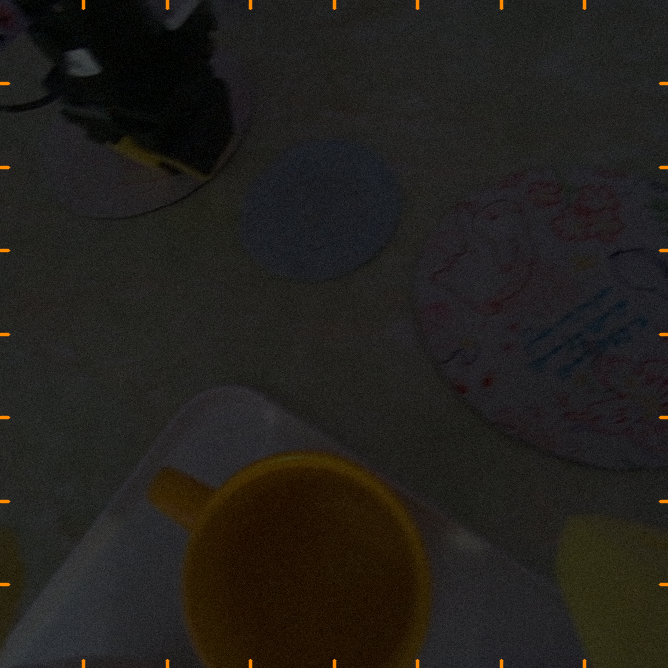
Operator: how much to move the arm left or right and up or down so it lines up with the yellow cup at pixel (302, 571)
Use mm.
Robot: Right 10 millimetres, down 137 millimetres
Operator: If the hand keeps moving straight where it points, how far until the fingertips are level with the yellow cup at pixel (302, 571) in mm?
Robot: Roughly 117 millimetres
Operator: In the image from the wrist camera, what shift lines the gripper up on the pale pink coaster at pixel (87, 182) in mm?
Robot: Left 148 millimetres, up 5 millimetres
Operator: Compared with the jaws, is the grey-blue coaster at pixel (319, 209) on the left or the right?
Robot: Right
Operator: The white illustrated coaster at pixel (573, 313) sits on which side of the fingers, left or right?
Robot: Right
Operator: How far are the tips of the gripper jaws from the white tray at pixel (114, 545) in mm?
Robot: Roughly 227 millimetres
